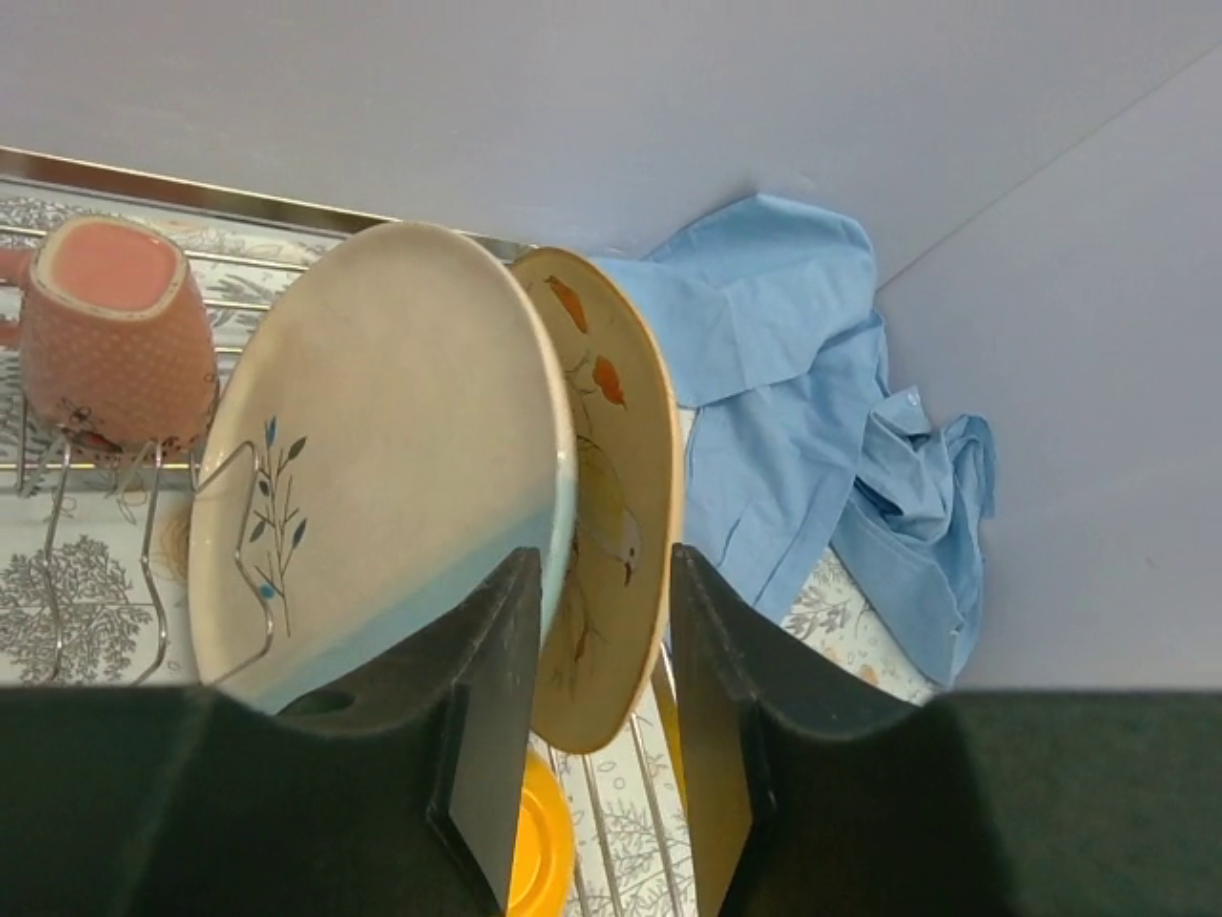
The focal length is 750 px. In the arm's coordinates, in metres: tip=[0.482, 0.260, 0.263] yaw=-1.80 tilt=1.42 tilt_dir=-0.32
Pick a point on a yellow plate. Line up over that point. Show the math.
Yellow plate: pixel (545, 854)
Where the gripper would land: (332, 744)
Offset right in the picture ≈ 0.069 m
Offset up in the picture ≈ -0.045 m
Picture right, in the arm's axes = (cos(yaw), sin(yaw)) = (cos(-1.80), sin(-1.80)) = (-0.227, -0.974)
Picture up, in the arm's axes = (-sin(yaw), cos(yaw)) = (0.974, -0.227)
Move = offset right × picture right + offset up × picture up = 0.069 × (-0.227, -0.974) + (-0.045) × (0.974, -0.227) = (-0.059, -0.057) m
Goal = tip + move = (0.482, 0.260) + (-0.059, -0.057) = (0.423, 0.203) m
Distance to move = √((-0.059)² + (-0.057)²) = 0.082 m
Lined up to begin with (within 0.02 m)? 0.082 ≥ 0.02, so no
